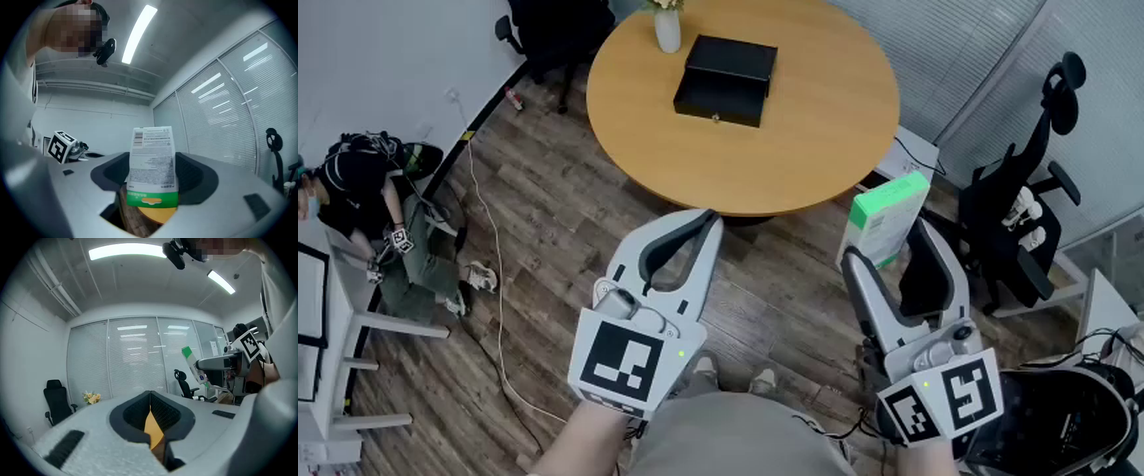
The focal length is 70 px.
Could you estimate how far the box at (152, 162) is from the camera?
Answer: 0.3 ft
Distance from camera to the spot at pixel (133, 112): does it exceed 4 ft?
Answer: yes
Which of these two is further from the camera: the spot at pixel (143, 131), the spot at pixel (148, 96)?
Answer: the spot at pixel (148, 96)
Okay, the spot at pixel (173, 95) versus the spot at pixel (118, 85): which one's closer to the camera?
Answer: the spot at pixel (173, 95)
